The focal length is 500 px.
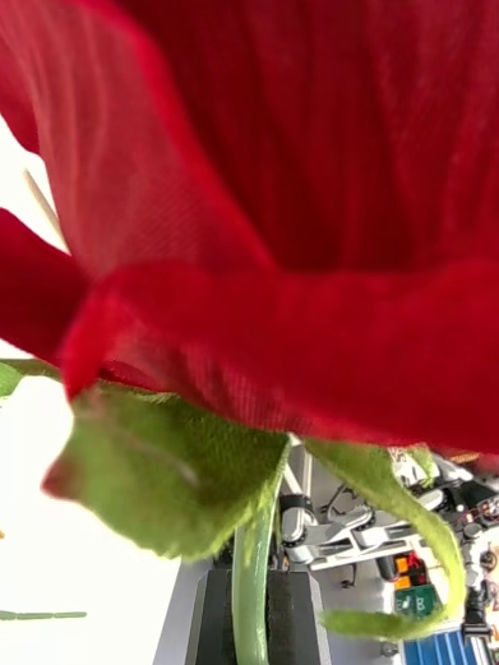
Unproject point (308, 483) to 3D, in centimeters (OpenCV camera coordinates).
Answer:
(39.2, 100.6, 332.2)

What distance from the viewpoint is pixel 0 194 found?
1.856ft

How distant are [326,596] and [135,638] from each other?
10.432 feet

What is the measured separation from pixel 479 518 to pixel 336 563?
1260 mm

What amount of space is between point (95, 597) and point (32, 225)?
419mm

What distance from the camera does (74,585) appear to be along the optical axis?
47.6 centimetres

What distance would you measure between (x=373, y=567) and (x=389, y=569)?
1281 mm

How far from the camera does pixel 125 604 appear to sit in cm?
53.1

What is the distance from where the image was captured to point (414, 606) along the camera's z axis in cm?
443.1

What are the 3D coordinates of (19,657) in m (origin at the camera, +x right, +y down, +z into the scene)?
(-0.184, 0.262, 0.400)

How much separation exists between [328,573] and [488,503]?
5.579ft

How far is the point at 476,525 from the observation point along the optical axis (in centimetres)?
220.6

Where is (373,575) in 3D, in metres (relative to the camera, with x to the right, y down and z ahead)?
(1.168, 2.293, 4.653)

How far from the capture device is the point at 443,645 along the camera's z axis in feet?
13.131

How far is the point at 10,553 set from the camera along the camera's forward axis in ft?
1.392

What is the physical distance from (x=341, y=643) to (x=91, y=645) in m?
3.415

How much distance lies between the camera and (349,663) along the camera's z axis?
3.274 metres

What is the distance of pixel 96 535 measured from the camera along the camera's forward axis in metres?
0.526
